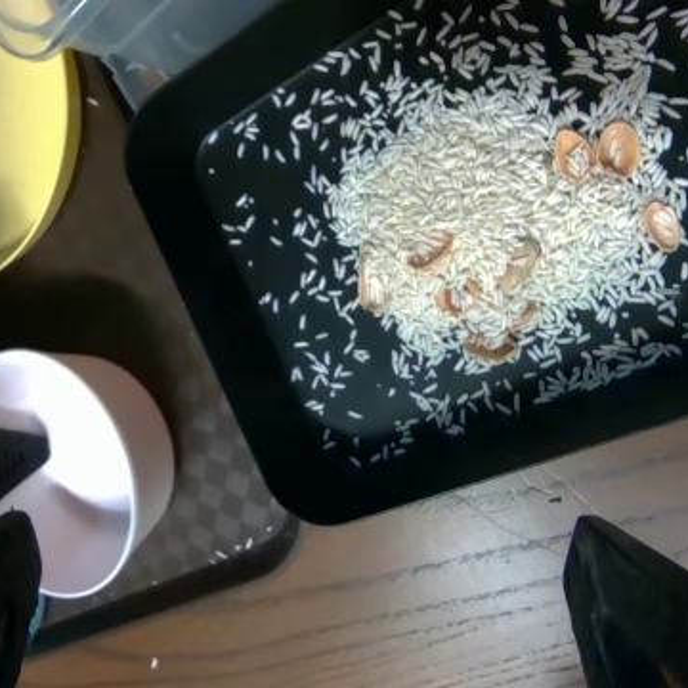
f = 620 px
Distance between end-effector fingertips and the brown tray at (85, 299), in centimetres? Answer in a sentence.

The straight-line distance between the gripper tips and the brown tray at (85, 299) is 25.9cm.

I'd like the distance from the camera to the white bowl at (85, 524). (in centimetres) Answer in a sentence.

From the look of it, the white bowl at (85, 524) is 33.1cm from the camera.

